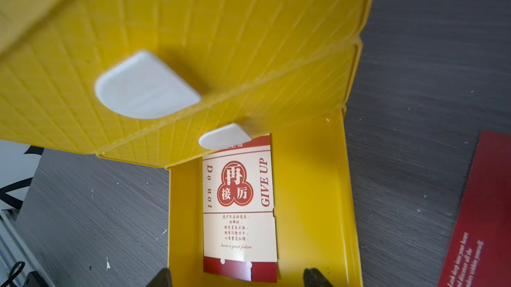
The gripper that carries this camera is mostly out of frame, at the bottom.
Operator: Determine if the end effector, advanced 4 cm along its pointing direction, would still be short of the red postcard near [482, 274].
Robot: yes
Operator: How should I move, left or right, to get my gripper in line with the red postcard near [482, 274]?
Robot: right
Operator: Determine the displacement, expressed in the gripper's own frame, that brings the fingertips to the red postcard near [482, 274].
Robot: 19.8 cm to the right, 6.5 cm down and 5.1 cm forward
